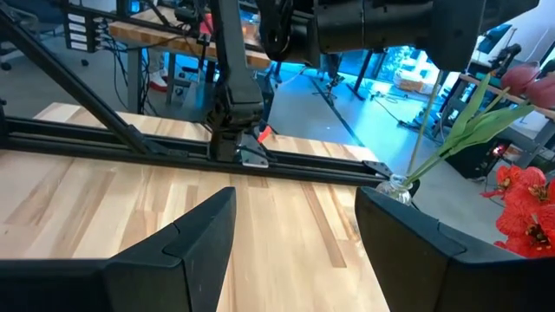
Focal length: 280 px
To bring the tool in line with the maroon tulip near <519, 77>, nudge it right.
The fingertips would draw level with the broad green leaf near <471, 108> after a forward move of 10.8 inches.
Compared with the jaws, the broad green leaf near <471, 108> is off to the right.
